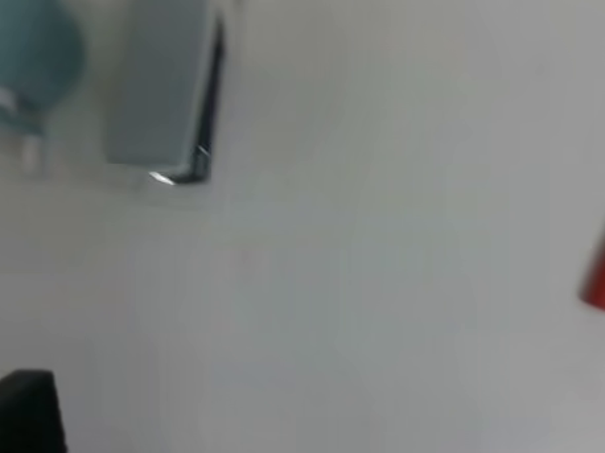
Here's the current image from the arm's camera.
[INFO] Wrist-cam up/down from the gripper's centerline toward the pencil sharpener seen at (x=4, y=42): up
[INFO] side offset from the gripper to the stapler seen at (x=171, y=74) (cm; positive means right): -9.0
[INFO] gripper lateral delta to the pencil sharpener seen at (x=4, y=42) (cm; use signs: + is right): -16.3
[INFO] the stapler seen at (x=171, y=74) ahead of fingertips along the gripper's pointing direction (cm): 26.7
